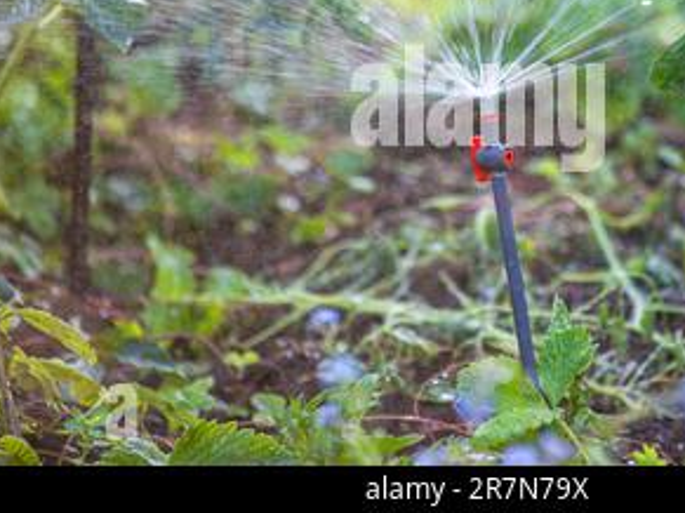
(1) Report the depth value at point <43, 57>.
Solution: 2.17 m
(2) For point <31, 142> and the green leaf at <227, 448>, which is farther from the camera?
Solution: point <31, 142>
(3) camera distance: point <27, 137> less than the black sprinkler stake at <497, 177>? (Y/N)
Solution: N
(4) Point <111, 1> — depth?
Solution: 1.85 m
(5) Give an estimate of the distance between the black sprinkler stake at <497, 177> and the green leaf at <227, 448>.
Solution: 0.31 m
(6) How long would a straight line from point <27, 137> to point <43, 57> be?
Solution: 0.21 m
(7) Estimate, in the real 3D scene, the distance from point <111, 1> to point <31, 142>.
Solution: 0.55 m
